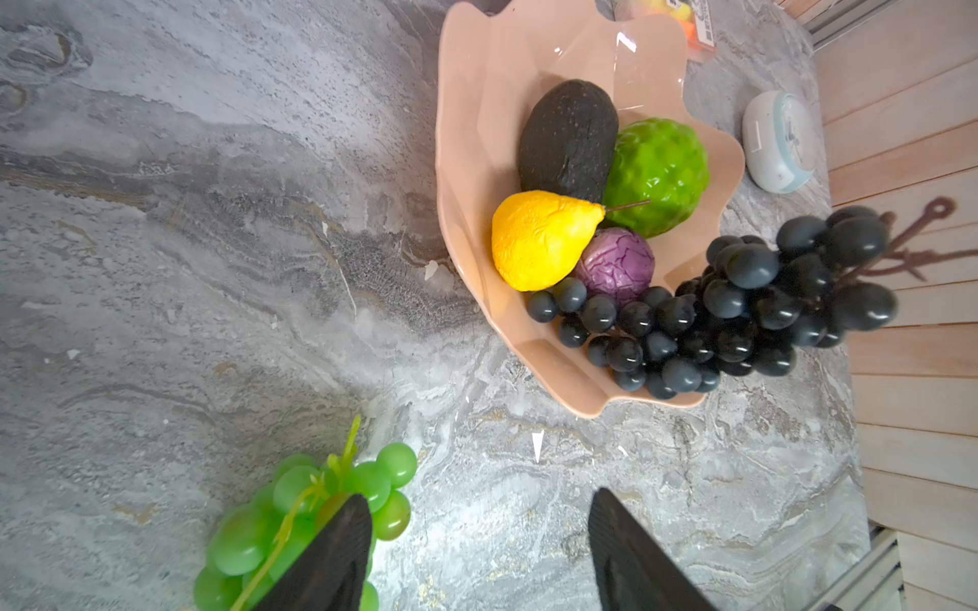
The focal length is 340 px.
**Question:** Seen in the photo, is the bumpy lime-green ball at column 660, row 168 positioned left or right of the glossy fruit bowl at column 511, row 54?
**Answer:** Right.

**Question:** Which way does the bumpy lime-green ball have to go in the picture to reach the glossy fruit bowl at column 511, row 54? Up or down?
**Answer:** Up.

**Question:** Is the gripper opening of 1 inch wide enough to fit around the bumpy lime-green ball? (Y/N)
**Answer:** N.

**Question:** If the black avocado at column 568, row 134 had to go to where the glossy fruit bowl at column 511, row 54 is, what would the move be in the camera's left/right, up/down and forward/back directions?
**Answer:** Left 1.3 inches; up 1.9 inches; forward 0.2 inches.

